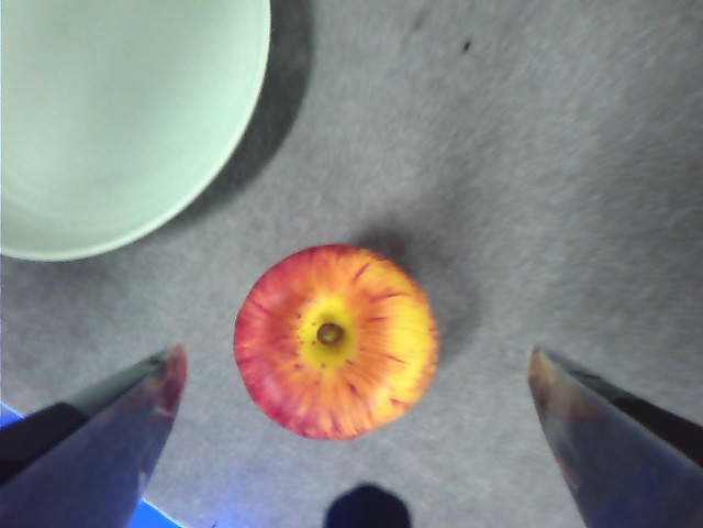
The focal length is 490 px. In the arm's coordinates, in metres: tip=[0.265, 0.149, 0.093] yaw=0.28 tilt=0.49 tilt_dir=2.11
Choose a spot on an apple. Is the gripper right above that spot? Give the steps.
Apple: pixel (335, 342)
Going straight down, the gripper lands at: (368, 351)
Error right in the picture: about -0.012 m
Error up in the picture: about 0.002 m
Picture right, in the arm's axes = (cos(yaw), sin(yaw)) = (cos(0.28), sin(0.28)) = (0.961, 0.276)
Picture up, in the arm's axes = (-sin(yaw), cos(yaw)) = (-0.276, 0.961)
Move = error right * picture right + error up * picture up = -0.012 * (0.961, 0.276) + 0.002 * (-0.276, 0.961) = (-0.012, -0.001) m
New position = tip + move = (0.265, 0.149) + (-0.012, -0.001) = (0.253, 0.148) m
Distance to move = sqrt((-0.012)^2 + (-0.001)^2) = 0.012 m
Lined up (within 0.02 m)? 0.012 < 0.02, so yes
